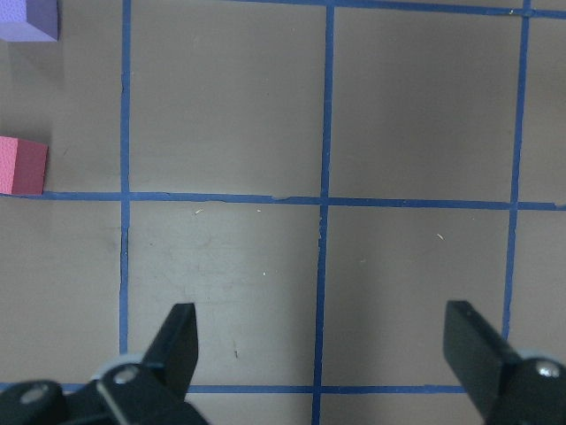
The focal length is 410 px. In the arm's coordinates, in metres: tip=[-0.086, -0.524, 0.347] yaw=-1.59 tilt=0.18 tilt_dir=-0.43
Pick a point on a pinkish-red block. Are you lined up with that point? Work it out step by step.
Pinkish-red block: pixel (22, 157)
Where the gripper would land: (285, 232)
Error right in the picture: about -0.283 m
Error up in the picture: about 0.091 m
Picture right, in the arm's axes = (cos(yaw), sin(yaw)) = (cos(-1.59), sin(-1.59)) = (-0.019, -1.000)
Picture up, in the arm's axes = (-sin(yaw), cos(yaw)) = (1.000, -0.019)
Move = error right * picture right + error up * picture up = -0.283 * (-0.019, -1.000) + 0.091 * (1.000, -0.019) = (0.096, 0.281) m
New position = tip + move = (-0.086, -0.524) + (0.096, 0.281) = (0.010, -0.243) m
Length of the move = sqrt(0.096^2 + 0.281^2) = 0.297 m
Lined up (within 0.02 m)? 0.297 >= 0.02, so no
